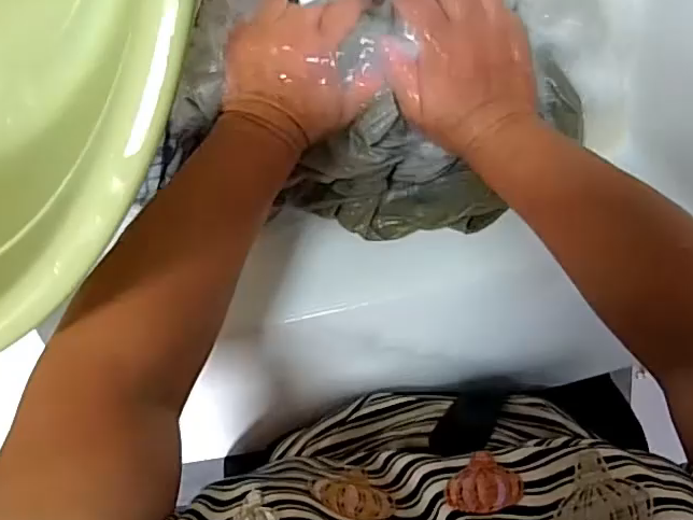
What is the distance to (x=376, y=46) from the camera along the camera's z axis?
41.9 centimetres

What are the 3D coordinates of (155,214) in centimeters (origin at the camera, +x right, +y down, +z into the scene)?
(-11.3, -2.7, 38.2)

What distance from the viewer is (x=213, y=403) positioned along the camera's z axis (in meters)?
0.494

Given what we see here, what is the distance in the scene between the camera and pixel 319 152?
0.479 m

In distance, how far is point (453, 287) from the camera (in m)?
0.477

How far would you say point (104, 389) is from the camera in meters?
0.275

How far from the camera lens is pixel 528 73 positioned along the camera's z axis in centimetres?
43.8

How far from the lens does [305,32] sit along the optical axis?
1.365ft

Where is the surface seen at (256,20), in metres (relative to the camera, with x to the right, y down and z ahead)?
(-0.060, -0.160, 0.421)

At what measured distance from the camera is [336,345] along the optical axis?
1.527 feet

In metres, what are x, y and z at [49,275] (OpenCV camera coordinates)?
(-0.119, 0.007, 0.247)

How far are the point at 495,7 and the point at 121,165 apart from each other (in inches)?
11.64

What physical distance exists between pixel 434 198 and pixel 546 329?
0.134 metres

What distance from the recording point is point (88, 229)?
0.785ft

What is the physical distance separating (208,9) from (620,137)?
1.118ft
